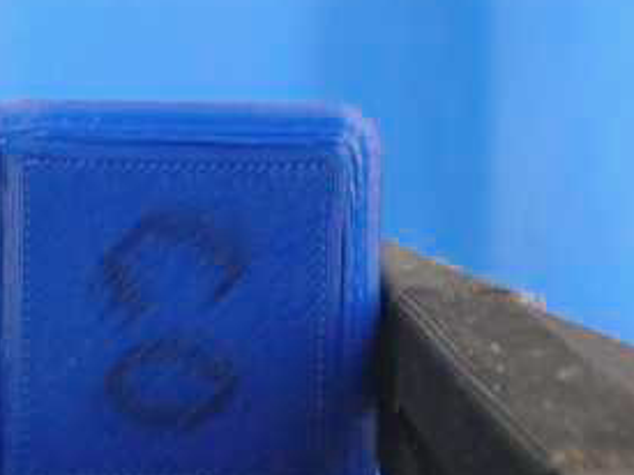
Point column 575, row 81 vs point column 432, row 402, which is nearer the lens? point column 432, row 402
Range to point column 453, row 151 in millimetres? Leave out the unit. 481
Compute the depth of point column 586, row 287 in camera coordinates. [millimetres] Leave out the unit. 469
